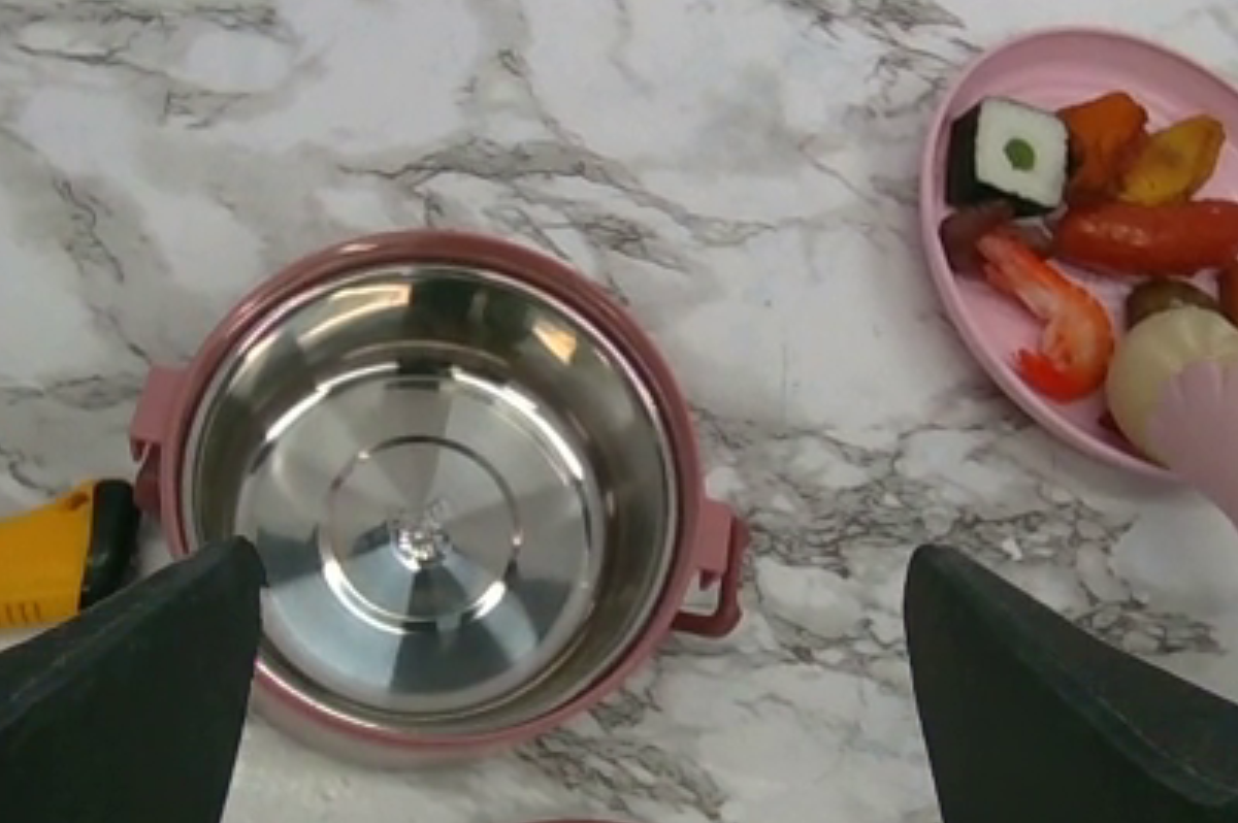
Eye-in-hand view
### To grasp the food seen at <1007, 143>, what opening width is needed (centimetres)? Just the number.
4.8

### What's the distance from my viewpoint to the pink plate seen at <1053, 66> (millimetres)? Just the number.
510

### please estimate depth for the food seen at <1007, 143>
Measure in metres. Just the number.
0.467

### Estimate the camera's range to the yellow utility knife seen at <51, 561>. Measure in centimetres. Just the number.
32.9

